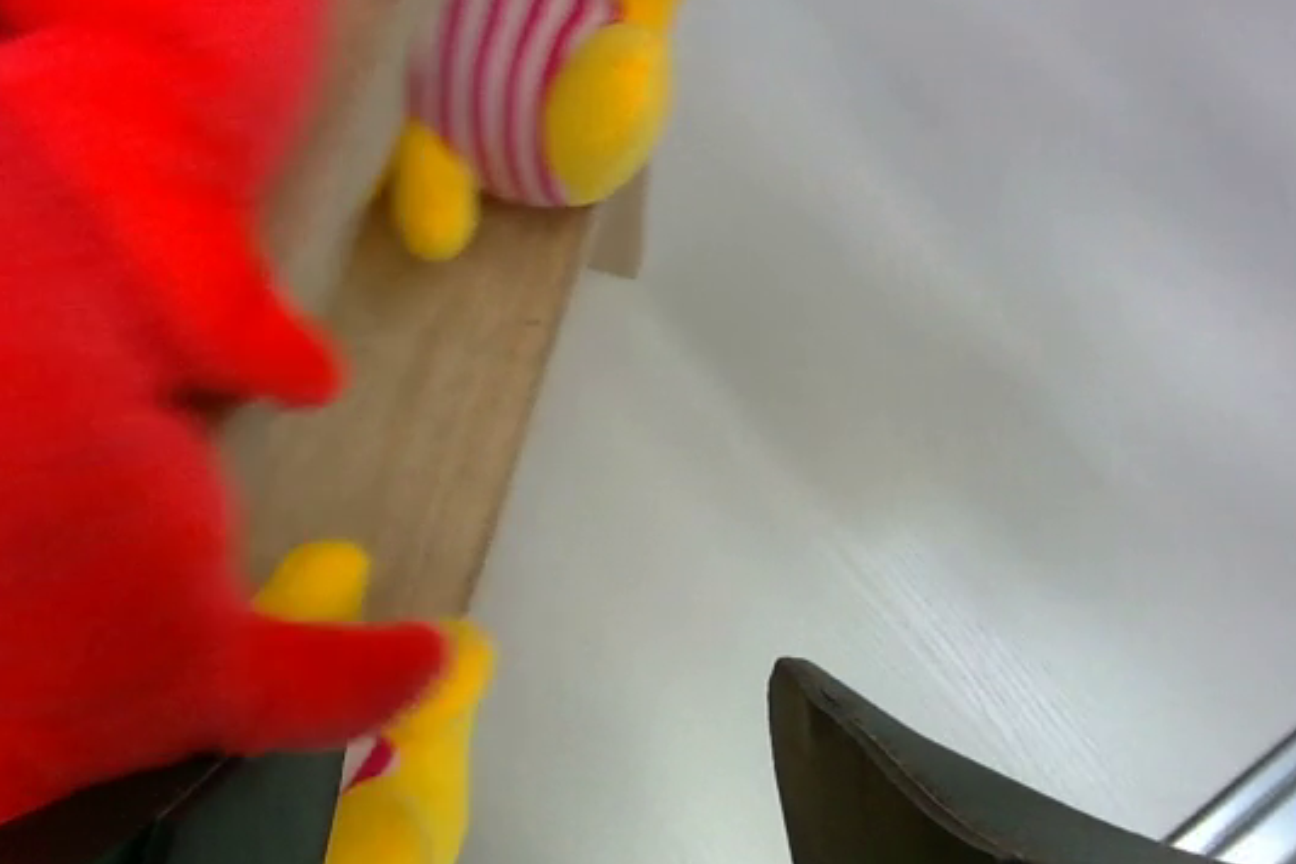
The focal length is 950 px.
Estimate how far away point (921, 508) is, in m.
0.54
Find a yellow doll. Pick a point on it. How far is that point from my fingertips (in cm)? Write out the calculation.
Where the fingertips would meet: pixel (554, 687), depth ≈ 14.9 cm
Yellow doll: pixel (540, 100), depth ≈ 29.1 cm
Ahead = object depth - fingertip depth = 29.1 - 14.9 = 14.2 cm
Right of the fingertips ≈ -0.4 cm
Down from the fingertips ≈ -16.2 cm
Total distance = √(ahead² + right² + down²) = √(14.2² + (-0.4)² + (-16.2)²) = 21.5 cm
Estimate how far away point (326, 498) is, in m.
0.34
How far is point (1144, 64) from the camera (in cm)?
59.1
